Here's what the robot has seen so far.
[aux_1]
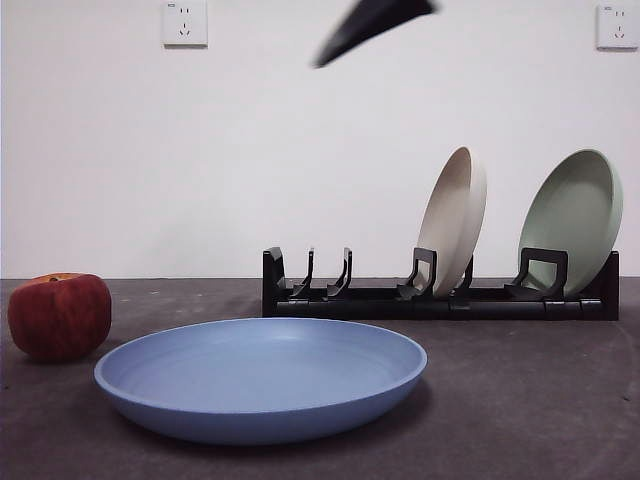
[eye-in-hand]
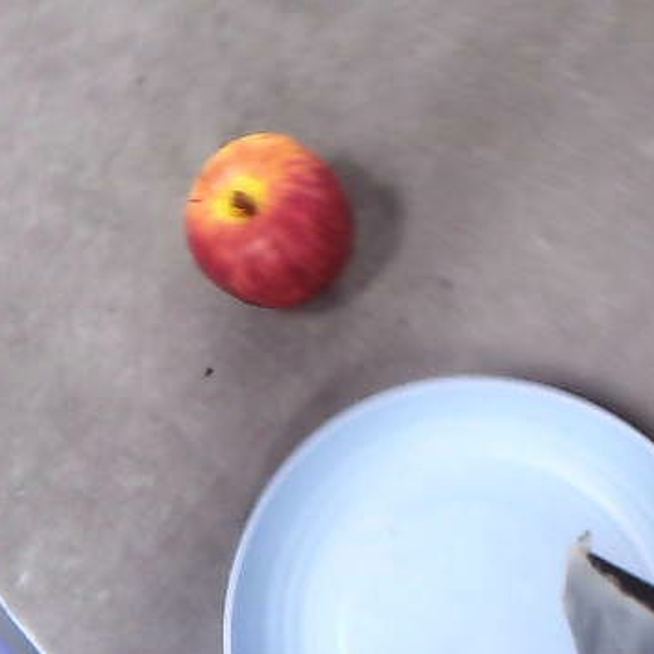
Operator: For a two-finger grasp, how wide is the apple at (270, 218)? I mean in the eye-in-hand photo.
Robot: 7.4 cm
